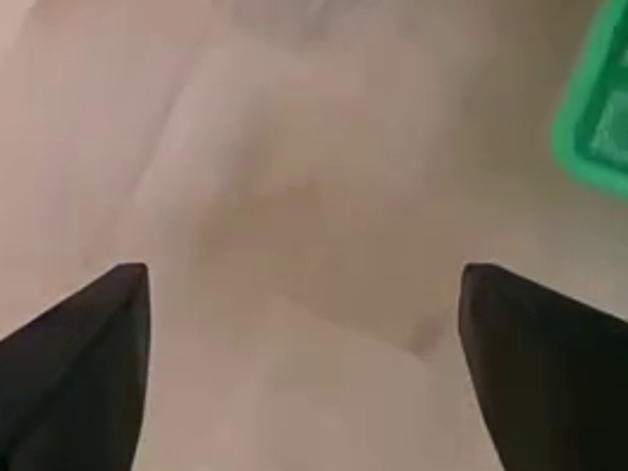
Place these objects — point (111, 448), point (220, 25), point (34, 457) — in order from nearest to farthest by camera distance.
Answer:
point (34, 457)
point (111, 448)
point (220, 25)

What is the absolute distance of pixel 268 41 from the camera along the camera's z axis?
206 millimetres

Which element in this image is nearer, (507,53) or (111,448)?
(111,448)

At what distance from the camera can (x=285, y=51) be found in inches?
8.14

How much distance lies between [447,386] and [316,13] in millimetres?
107

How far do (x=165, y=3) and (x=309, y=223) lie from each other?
0.071m

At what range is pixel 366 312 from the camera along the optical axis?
215 millimetres

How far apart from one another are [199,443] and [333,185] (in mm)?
80

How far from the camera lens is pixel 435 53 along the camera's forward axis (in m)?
0.210

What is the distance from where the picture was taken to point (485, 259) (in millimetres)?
216

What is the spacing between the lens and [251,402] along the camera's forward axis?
8.49 inches

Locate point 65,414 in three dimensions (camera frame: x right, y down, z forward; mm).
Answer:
(-22, 16, 69)

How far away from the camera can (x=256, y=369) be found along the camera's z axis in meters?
0.215

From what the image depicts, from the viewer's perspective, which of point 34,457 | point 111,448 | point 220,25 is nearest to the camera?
point 34,457

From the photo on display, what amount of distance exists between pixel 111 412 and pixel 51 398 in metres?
0.018

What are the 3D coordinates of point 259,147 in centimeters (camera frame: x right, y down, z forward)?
(-1.5, -2.4, 20.9)

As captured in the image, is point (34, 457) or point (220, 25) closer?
point (34, 457)

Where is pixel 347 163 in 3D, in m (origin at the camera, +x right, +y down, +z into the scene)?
(0.009, -0.020, 0.211)

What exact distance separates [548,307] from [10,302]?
15.9 cm

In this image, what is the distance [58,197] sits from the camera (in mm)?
206

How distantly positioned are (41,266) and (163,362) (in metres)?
0.043

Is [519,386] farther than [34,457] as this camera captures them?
Yes

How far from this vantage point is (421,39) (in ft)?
0.686
